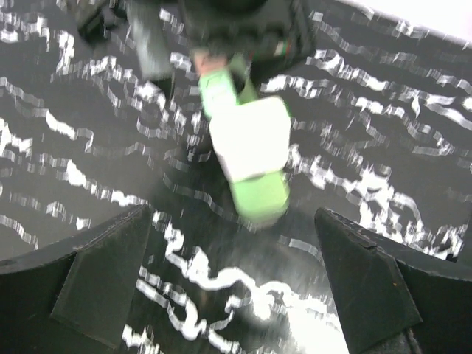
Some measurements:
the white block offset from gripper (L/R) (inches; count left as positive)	-0.4
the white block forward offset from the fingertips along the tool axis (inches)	2.9
